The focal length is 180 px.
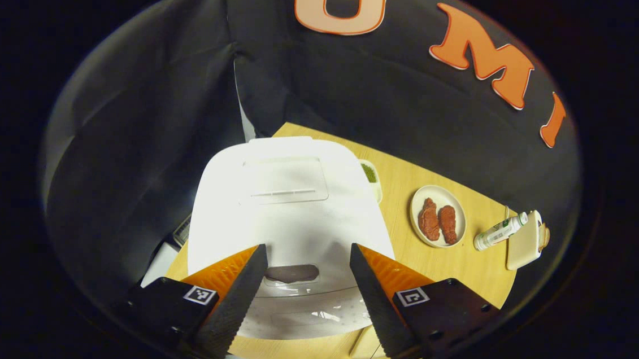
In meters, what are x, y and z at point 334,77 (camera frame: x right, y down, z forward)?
(0.052, -0.376, 0.497)

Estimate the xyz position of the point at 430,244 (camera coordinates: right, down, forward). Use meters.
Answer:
(0.270, 0.177, 0.349)

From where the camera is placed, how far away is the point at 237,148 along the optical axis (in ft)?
0.933

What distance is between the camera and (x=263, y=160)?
0.903 feet

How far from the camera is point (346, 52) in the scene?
15.97 inches

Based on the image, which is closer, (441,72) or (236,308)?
(236,308)

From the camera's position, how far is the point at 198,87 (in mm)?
472

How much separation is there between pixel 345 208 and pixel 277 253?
0.109 metres

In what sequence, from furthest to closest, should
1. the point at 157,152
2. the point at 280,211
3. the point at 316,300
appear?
the point at 157,152
the point at 280,211
the point at 316,300

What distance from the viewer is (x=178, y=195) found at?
63.4 centimetres

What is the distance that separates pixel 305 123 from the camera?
72.8 centimetres

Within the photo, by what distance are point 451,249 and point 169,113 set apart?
1.009 metres

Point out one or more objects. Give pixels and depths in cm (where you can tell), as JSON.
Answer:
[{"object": "button", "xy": [290, 274]}, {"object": "rice cooker", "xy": [286, 210], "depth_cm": 22.5}]

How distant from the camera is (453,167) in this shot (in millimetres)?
517

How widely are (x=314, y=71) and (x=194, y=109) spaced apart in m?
0.476

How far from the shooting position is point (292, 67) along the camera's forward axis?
0.534m

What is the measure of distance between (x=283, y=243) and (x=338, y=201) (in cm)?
9.6

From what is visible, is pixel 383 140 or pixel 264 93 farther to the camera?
pixel 264 93
